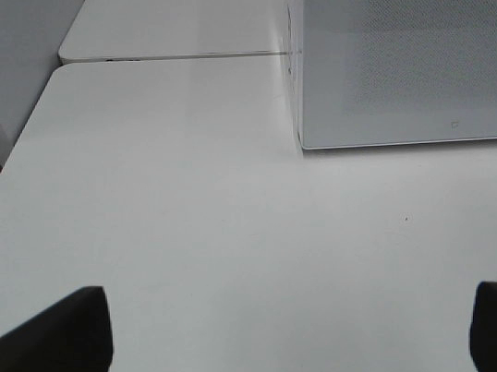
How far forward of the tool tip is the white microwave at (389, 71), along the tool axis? 0.365 m
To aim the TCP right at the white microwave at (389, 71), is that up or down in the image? up
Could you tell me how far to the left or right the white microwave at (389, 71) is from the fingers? right 0.100 m
